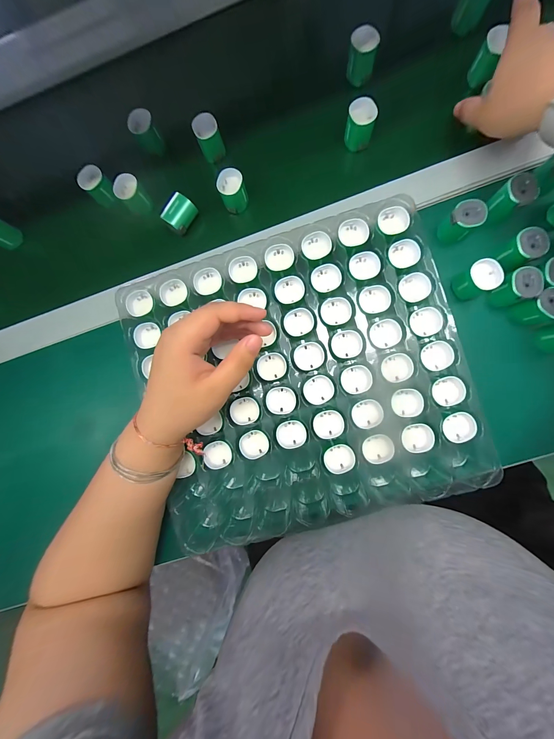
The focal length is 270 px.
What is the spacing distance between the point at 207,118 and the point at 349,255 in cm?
22.8

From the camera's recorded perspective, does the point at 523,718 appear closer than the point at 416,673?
Yes

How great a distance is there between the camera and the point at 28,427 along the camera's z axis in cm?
40.0

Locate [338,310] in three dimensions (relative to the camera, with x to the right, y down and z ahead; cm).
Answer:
(6.6, -6.3, 28.7)

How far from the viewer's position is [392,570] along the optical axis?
0.194 meters

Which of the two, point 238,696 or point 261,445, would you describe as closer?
point 238,696

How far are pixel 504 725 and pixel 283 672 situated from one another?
0.116 meters

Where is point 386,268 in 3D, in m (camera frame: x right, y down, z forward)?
(0.109, -0.100, 0.268)

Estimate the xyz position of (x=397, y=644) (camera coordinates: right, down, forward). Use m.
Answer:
(0.071, 0.162, 0.159)

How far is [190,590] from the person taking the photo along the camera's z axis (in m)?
0.738

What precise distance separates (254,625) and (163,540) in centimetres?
15.6

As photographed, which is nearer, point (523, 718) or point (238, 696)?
point (523, 718)

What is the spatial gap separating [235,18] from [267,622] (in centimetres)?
113.1

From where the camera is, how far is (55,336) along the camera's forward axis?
564mm

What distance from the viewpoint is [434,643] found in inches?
6.07

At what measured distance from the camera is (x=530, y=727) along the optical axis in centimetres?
11.9

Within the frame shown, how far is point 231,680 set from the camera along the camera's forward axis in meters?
0.180

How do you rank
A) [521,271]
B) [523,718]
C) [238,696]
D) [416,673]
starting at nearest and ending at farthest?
[523,718]
[416,673]
[238,696]
[521,271]

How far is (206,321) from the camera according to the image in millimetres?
197

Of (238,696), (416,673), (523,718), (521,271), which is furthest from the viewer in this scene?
(521,271)

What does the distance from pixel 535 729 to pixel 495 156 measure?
0.434 meters

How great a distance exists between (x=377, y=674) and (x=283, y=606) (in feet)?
0.223

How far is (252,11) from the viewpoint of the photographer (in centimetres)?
64.5
